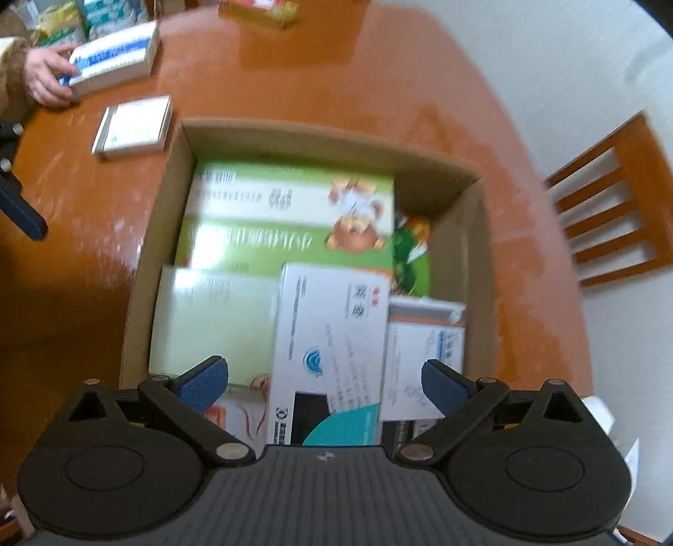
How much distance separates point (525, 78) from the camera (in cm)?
68.6

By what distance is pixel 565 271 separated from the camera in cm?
32.1

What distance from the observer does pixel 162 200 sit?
195 mm

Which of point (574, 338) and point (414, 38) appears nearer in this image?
point (574, 338)

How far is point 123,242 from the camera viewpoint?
0.245 meters

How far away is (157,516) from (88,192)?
332 mm

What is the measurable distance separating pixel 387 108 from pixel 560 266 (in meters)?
0.292

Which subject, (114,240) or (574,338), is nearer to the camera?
(114,240)

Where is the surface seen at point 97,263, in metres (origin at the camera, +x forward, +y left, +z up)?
(0.237, 0.211, 0.024)

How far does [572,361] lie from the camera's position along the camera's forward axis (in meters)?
0.301

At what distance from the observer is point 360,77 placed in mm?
320

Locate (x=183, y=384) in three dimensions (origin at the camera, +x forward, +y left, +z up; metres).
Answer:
(0.096, 0.048, -0.032)

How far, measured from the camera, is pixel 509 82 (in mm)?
760

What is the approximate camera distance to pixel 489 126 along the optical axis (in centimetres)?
34.2

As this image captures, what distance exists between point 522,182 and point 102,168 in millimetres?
497

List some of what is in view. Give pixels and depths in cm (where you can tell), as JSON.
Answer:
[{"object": "blue-and-white box", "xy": [114, 55]}, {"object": "white flat box", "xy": [135, 126], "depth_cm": 25.8}, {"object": "bear", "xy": [356, 235], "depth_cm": 23.9}, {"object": "cardboard box", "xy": [295, 126], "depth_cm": 20.1}]

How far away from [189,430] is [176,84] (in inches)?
14.96

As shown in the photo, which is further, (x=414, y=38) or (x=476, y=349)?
(x=414, y=38)
